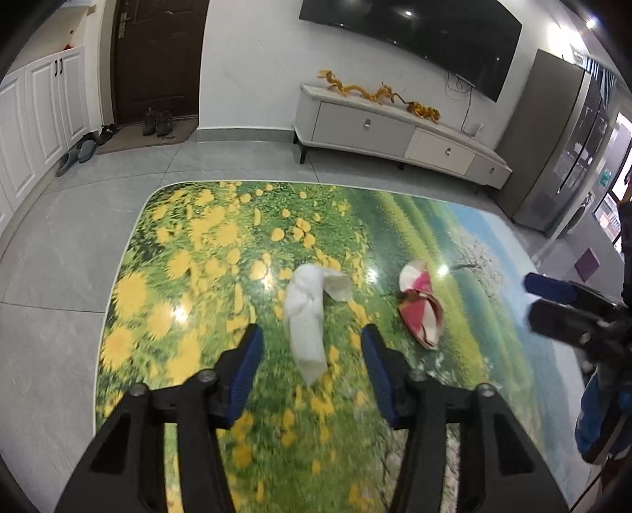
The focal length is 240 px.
1. For the white tissue at <306, 312> and the point at <359, 320>, which is farther from the camera?
the point at <359, 320>
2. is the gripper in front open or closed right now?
it's open, with a wide gap between its two jaws.
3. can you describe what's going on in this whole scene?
a dark gripper with blue pads is reaching over a table with a bright flower-field print, where a crumpled white piece and a pink-and-white piece are lying. behind it is a room with grey floor tiles, a low console under a tv, a dark door with shoes nearby and a big grey fridge.
4. How far off is the point at <324, 420> from whoever took this picture? Use centimeters.
12.8 cm
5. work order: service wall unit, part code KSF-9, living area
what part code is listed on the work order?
KSF-9
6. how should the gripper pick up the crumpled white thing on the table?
pinch it gently near the middle and lift slowly, since it looks thin and could tear.
7. Say the depth of the pink-and-white wrapper at <421, 312>. Use centimeters.
16.4 cm
8. Is the point at <190, 276> nearer the camera than the point at <494, 253>, or is it the reverse?
the point at <190, 276>
